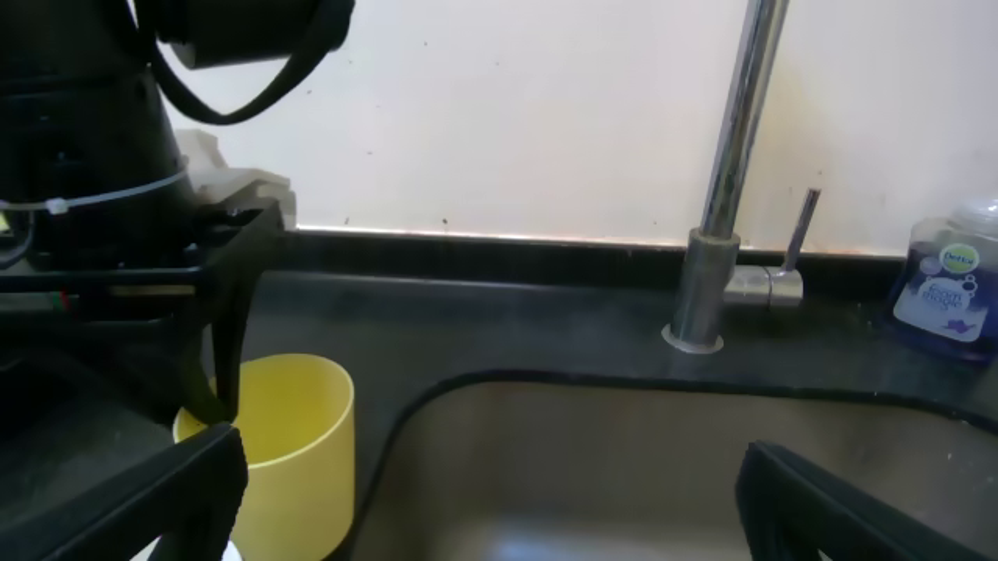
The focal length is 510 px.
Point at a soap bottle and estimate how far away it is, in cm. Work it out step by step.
Pixel: (944, 295)
Edge pixels: (941, 217), (941, 352)
Size in the image = 352 - 217 = 135 px
Physical size ~ 10.8 cm
Depth = focal length * physical size / size in the image = 510 * 10.8 / 135 = 40.8 cm
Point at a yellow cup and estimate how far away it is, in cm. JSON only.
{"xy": [297, 387], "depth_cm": 25.7}
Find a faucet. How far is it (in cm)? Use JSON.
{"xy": [714, 282], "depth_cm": 38.1}
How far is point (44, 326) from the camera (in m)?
0.163
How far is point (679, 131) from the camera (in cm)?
44.4
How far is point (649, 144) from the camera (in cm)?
45.1
